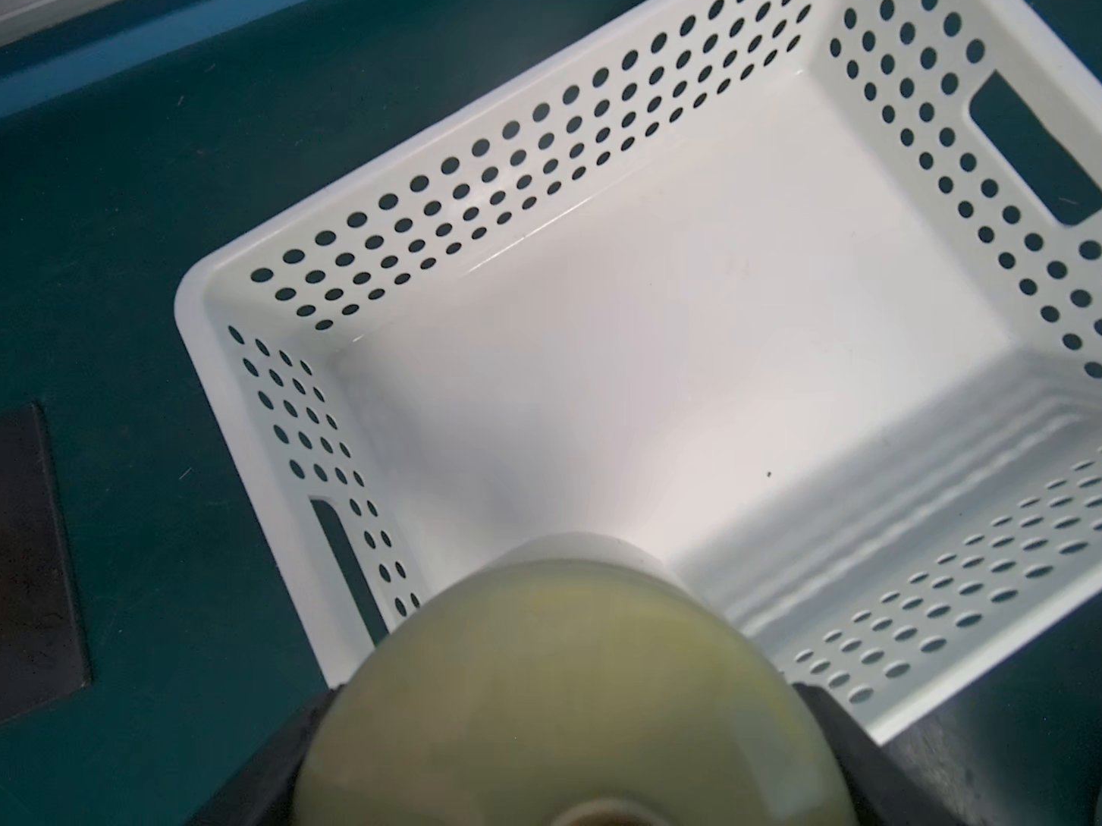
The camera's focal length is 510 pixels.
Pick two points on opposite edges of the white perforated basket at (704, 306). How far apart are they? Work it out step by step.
Physical size ≈ 25.2 cm
Opposite edges: (560, 53), (937, 702)
Apparent size = sqrt((937 - 560)^2 + (702 - 53)^2) = 751 px
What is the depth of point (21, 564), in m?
0.255
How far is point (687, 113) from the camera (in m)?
0.265
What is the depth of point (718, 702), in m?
0.065
